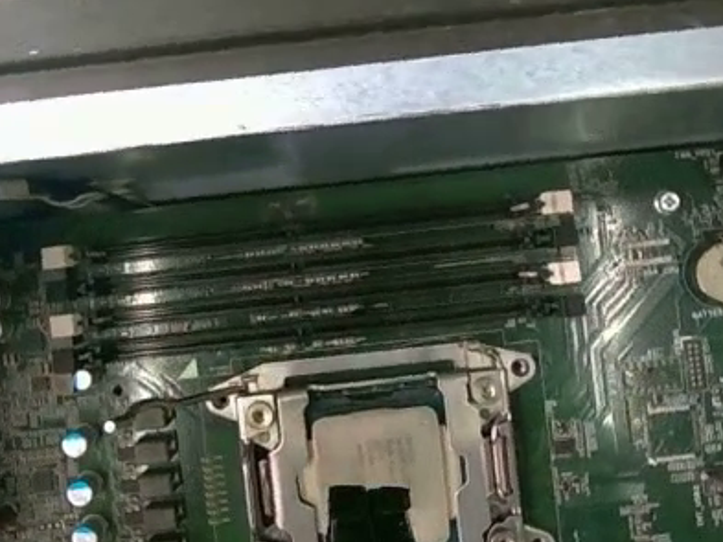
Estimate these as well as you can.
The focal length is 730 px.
Please estimate how far the cover near (265, 460) lies from the spot at (39, 406). Report lengths in centimetres. -> 7.3
I want to know how far the cover near (265, 460) is from the camera. Report lengths in centimetres. -> 22.5
i need the depth for the spot at (39, 406)
Report lengths in centimetres. -> 22.5
